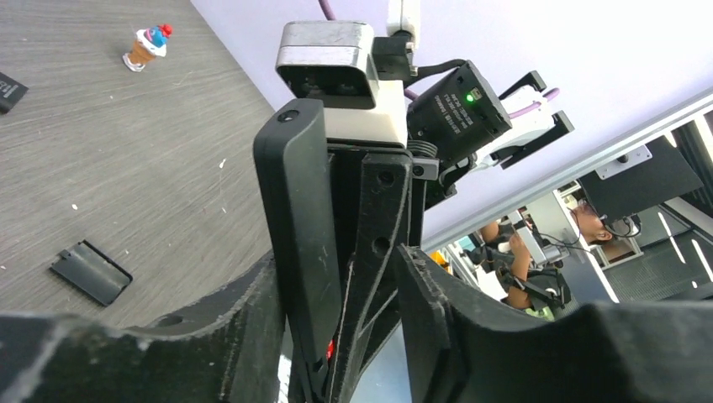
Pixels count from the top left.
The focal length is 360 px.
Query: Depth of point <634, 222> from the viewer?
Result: About 0.914 m
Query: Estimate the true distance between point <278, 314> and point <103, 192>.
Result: About 0.358 m
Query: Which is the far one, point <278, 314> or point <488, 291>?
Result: Point <488, 291>
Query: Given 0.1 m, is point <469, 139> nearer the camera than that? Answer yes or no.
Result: No
